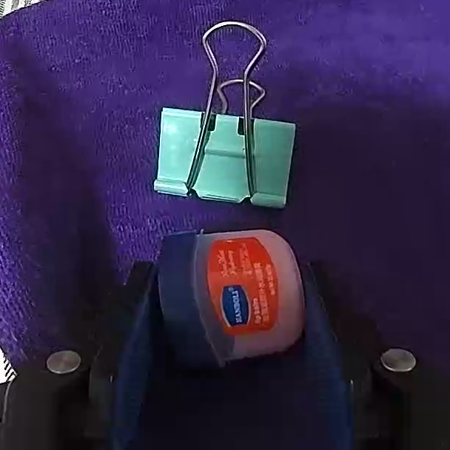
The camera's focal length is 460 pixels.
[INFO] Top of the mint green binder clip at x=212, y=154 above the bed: 1.0 inches
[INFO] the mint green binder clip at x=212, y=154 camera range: 5.4 inches
